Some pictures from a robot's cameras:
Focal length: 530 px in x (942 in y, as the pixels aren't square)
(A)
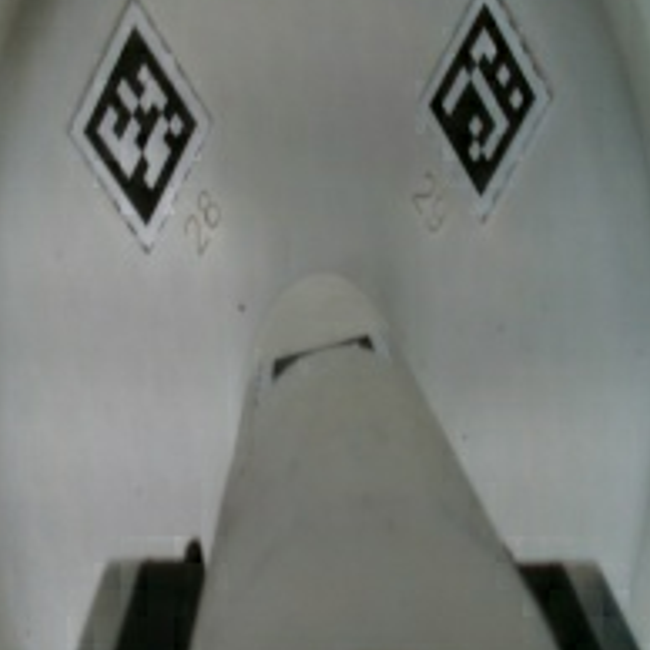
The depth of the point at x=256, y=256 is 140 mm.
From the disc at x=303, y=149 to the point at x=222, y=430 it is 48 mm.
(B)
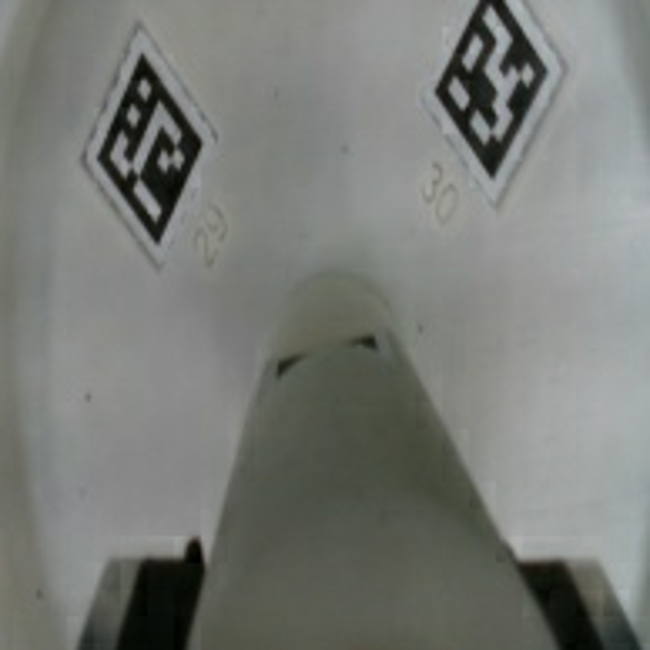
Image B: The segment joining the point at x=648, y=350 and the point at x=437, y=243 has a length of 56 mm.
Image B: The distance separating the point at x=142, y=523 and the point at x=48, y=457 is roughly 29 mm.
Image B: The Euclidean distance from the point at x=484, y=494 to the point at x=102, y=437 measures 108 mm.
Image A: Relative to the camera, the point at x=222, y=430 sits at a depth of 144 mm.
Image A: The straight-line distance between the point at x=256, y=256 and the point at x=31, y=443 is 66 mm.
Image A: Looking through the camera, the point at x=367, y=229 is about 142 mm away.
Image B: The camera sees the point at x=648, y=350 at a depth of 139 mm.
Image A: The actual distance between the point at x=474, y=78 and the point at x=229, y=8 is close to 64 mm.
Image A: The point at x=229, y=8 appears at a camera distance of 133 mm.
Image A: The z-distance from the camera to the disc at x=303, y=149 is 138 mm.
